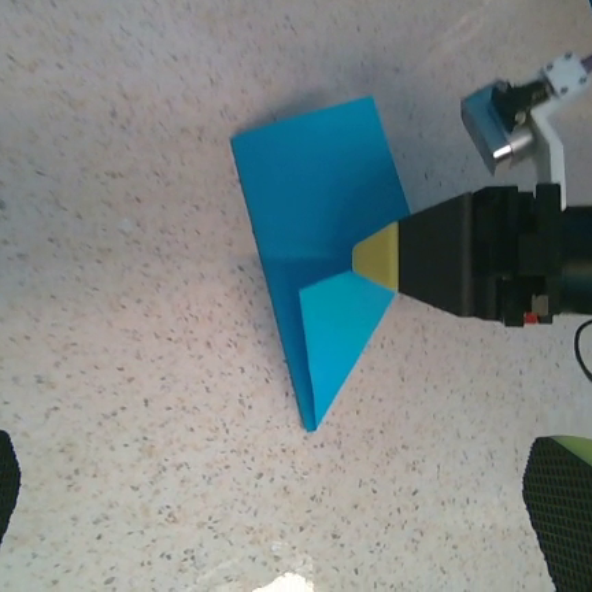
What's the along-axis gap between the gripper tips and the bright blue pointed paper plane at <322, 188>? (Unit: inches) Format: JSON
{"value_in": 10.3}
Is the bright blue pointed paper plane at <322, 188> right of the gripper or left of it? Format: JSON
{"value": "right"}
